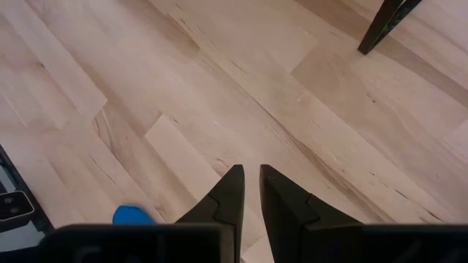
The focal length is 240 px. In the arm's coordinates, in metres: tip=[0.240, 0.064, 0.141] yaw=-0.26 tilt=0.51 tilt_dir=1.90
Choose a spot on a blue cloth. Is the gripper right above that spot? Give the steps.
Blue cloth: at (131, 215)
Spot straight below the gripper: (285, 158)
Error right in the image ≈ -0.192 m
Error up in the image ≈ -0.075 m
Image right, in the arm's axes = (cos(yaw), sin(yaw)) = (cos(-0.26), sin(-0.26)) = (0.966, -0.257)
Image up, in the arm's axes = (-sin(yaw), cos(yaw)) = (0.257, 0.966)
Move = error right * image right + error up * image up = -0.192 * (0.966, -0.257) + (-0.075) * (0.257, 0.966) = (-0.205, -0.023) m
Target = tip + move = (0.240, 0.064) + (-0.205, -0.023) = (0.035, 0.041) m
Distance to move = sqrt((-0.205)^2 + (-0.023)^2) = 0.206 m
Lined up (within 0.02 m)? 0.206 >= 0.02, so no
